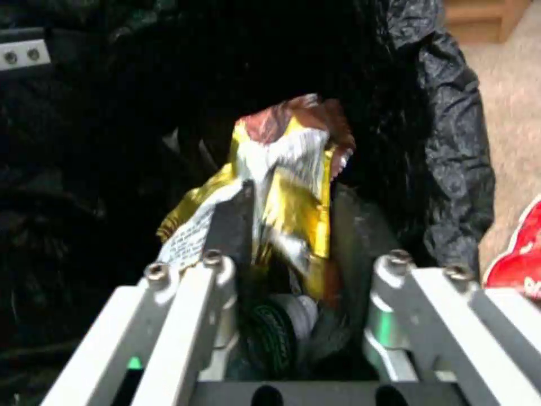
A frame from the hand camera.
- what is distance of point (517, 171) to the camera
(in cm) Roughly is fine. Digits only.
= 46
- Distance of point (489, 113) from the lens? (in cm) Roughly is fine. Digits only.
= 59
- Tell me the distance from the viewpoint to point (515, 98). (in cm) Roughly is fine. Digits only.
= 60
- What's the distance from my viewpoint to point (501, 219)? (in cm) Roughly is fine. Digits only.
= 41
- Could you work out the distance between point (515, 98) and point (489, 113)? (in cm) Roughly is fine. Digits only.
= 7
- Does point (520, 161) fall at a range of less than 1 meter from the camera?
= Yes.
